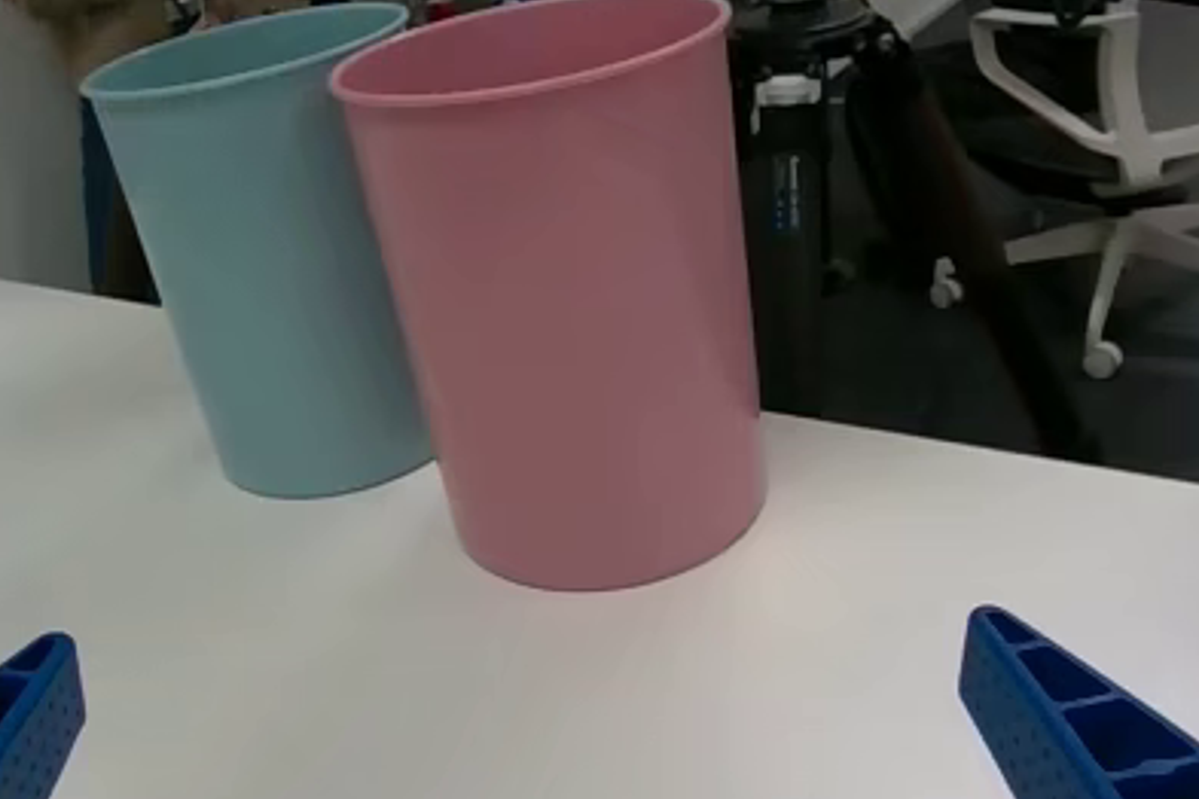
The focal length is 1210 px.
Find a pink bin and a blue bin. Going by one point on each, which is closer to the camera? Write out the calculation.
Pink bin: at (565, 257), depth ≈ 43.6 cm
Blue bin: at (245, 196), depth ≈ 53.7 cm
Compare the depths: 43.6 < 53.7
Closer to the camera: pink bin
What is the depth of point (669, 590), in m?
0.490
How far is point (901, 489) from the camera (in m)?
0.525
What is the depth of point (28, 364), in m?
0.838
